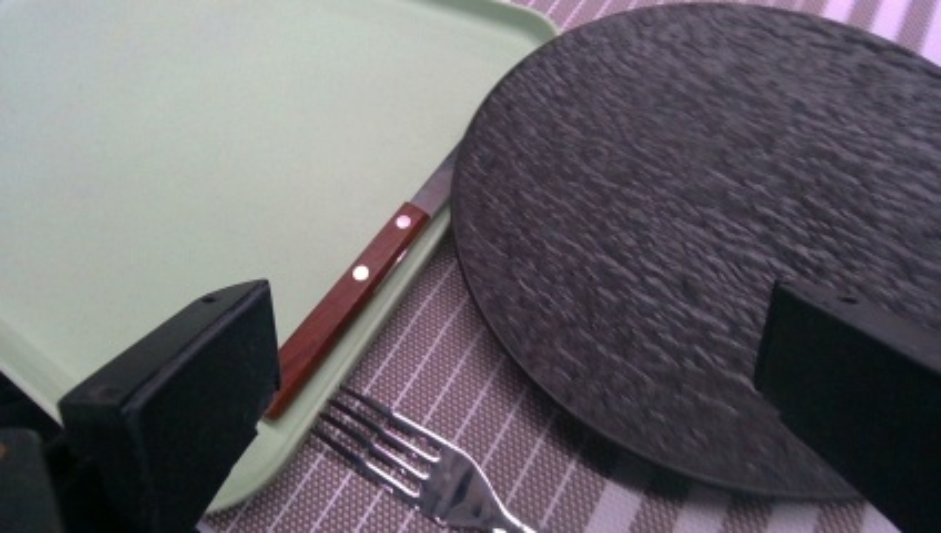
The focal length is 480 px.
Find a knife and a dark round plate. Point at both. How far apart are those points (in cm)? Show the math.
Knife: at (305, 349), depth ≈ 17.9 cm
Dark round plate: at (700, 156), depth ≈ 19.6 cm
Difference in the image plane ≈ 17.3 cm
Depth difference = 19.6 − 17.9 = 1.7 cm
Total distance = √(difference in the image plane² + depth difference²) = √(17.3² + 1.7²) = 17.4 cm
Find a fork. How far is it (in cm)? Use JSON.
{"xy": [402, 458], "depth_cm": 16.9}
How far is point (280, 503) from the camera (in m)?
0.166
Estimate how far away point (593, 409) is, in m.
0.150
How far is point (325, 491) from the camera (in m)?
0.167
